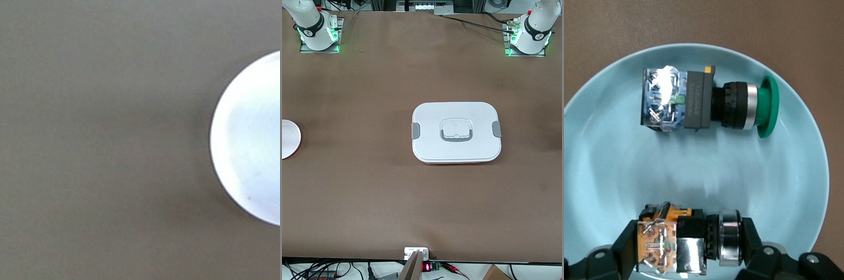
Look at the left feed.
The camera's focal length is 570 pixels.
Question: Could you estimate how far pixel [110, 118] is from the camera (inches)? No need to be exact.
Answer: 23 inches.

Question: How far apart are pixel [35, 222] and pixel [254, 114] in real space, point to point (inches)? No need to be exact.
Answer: 10 inches.

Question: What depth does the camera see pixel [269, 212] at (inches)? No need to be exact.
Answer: 23 inches.

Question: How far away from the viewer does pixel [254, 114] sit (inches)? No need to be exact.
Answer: 22 inches.

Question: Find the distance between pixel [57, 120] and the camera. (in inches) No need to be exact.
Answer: 24 inches.

